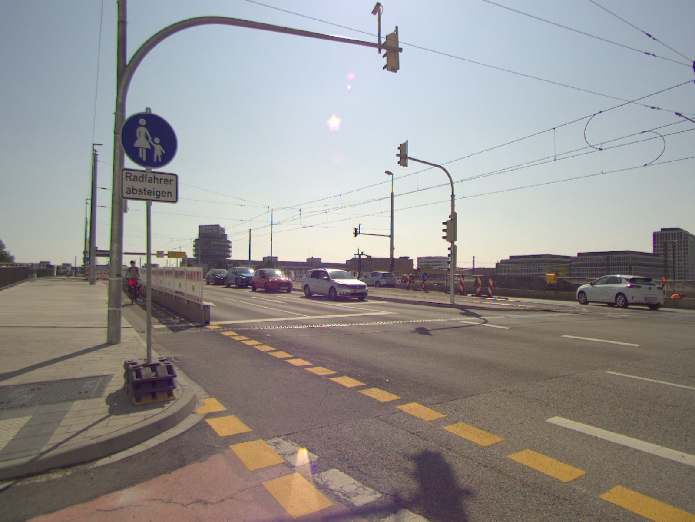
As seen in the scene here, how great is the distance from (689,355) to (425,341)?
4.48 m

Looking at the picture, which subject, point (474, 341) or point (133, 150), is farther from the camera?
point (474, 341)

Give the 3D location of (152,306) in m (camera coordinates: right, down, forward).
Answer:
(-7.06, 1.57, 15.15)

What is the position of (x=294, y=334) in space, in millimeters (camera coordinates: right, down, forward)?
(-1177, 1551, 9323)

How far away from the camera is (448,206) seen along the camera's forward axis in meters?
18.1

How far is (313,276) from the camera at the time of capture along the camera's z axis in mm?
22016

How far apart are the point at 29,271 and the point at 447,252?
3552 centimetres

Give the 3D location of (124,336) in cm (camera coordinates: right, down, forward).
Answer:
(-425, 137, 796)

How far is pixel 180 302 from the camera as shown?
14.1 metres

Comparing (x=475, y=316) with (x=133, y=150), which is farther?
(x=475, y=316)

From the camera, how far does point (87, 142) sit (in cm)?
433

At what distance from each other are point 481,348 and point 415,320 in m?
3.64

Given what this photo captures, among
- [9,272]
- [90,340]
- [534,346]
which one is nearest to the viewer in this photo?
[90,340]

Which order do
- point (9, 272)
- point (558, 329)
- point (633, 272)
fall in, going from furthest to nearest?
1. point (9, 272)
2. point (633, 272)
3. point (558, 329)

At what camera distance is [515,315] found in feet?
42.2

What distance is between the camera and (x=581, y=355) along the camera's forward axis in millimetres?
7524

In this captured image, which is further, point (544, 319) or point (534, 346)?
point (544, 319)

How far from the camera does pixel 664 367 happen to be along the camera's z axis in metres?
6.74

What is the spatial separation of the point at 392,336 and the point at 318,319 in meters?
3.16

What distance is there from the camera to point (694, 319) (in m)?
12.4

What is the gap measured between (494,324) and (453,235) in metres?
7.58

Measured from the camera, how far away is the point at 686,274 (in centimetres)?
2972

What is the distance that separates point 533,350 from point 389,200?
39732mm
